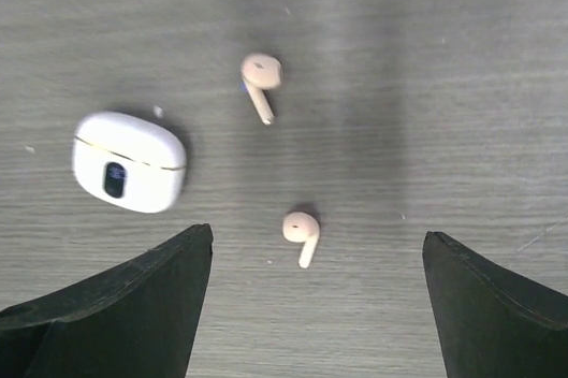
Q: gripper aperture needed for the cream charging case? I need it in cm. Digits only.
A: 5.3
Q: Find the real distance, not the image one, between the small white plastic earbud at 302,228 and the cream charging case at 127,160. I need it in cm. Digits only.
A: 8.8
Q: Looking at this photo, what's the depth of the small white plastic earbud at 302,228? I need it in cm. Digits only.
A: 20.8
